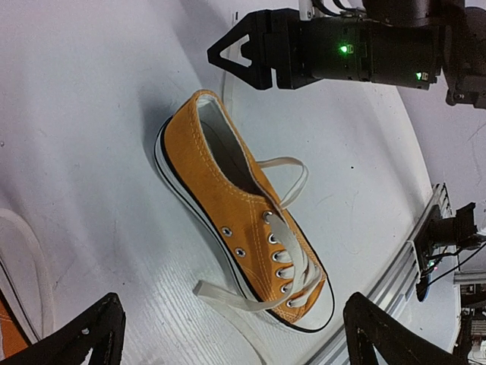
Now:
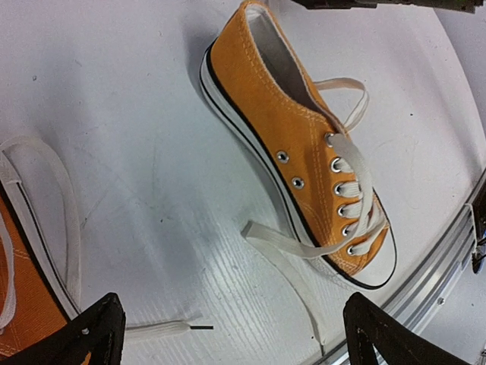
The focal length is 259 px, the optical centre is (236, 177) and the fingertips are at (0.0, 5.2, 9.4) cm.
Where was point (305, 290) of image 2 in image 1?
[253, 335]
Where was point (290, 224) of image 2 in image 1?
[236, 282]
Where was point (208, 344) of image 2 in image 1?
out of view
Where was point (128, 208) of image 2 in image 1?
[94, 273]
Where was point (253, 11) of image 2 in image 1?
[204, 99]
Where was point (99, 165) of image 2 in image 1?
[66, 234]
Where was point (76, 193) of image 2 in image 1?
[46, 259]
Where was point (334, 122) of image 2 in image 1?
[272, 202]
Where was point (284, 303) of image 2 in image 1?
[235, 347]
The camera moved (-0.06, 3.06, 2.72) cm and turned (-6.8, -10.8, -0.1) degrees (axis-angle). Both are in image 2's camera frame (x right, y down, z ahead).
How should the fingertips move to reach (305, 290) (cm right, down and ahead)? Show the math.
In image 1: (253, 335)
Lens distortion: too large to triangulate
Depth by eye ≈ 20.7 cm
Right of the camera ≈ 6.1 cm
Down from the camera ≈ 9.9 cm
Offset = (right, down, depth) - fingertips = (6.1, 9.9, 20.7) - (0.0, 5.2, 9.4) = (6.1, 4.7, 11.3) cm
Is that point where the fingertips would close? no
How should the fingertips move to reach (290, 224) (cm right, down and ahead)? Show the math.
In image 1: (236, 282)
Lens distortion: too large to triangulate
Depth by eye ≈ 20.0 cm
Right of the camera = (x - centre x) × depth / focal length = (290 - 236) × 20.0 / 259 = 4.2 cm
Down from the camera = (y - centre y) × depth / focal length = (224 - 177) × 20.0 / 259 = 3.6 cm
Offset = (right, down, depth) - fingertips = (4.2, 3.6, 20.0) - (0.0, 5.2, 9.4) = (4.2, -1.6, 10.6) cm
Is that point where the fingertips would close? no
